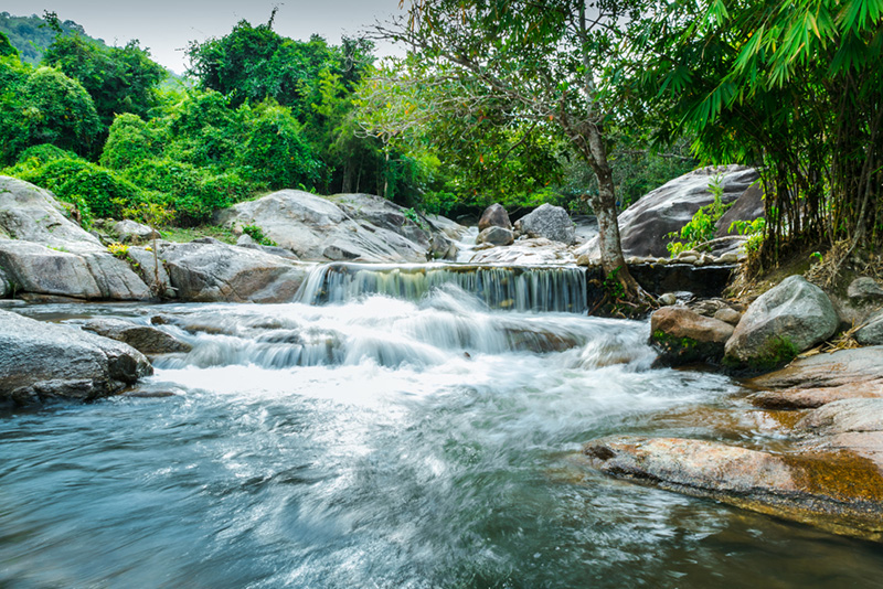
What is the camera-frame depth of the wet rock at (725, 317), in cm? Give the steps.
Edge pixels: (716, 310), (739, 320)
True span across the line of sight ≈ 31.9 cm
Span in the image = √((739 - 716)² + (320 - 310)²) = 25 px
Focal length ≈ 420 px
Distance = focal length × true span / span in the image = 420 × 31.9 / 25 = 535.9 cm
